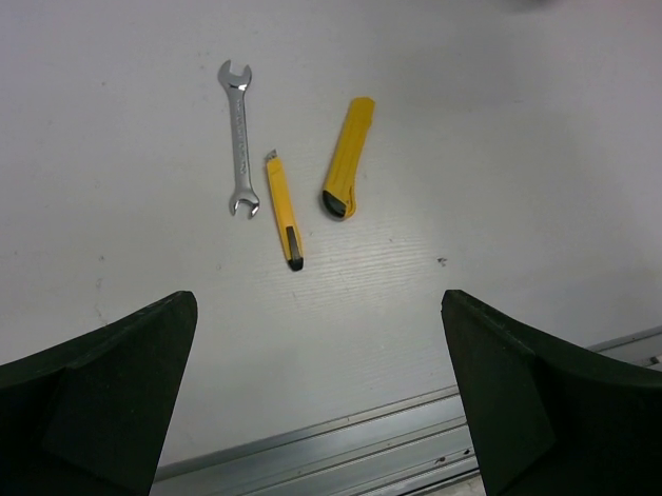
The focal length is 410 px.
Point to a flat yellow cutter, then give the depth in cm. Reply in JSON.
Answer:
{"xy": [347, 158], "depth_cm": 37.7}

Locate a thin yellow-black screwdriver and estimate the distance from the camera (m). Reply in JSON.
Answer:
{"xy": [284, 211], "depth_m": 0.359}

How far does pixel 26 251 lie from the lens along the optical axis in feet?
1.030

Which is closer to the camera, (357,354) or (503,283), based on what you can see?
(357,354)

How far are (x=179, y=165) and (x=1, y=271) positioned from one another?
0.154 meters

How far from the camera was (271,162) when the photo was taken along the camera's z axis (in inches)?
14.32

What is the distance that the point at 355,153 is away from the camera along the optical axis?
1.254ft

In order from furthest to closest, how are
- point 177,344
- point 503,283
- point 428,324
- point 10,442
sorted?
point 503,283 > point 428,324 > point 177,344 > point 10,442

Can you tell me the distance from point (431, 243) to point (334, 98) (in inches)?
6.59

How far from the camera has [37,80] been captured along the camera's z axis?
33.8 centimetres

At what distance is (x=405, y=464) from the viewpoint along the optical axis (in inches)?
13.79

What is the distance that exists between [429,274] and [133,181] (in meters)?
0.272

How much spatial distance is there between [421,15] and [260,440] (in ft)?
1.459

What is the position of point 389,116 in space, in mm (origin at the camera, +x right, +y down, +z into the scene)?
(58, -130, 406)

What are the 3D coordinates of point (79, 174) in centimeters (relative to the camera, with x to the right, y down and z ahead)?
(-20.4, -6.0, 33.2)

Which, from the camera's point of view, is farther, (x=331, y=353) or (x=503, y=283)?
(x=503, y=283)

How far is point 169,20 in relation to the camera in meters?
0.373

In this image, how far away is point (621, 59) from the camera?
0.492 meters

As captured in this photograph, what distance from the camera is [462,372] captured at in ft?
0.422
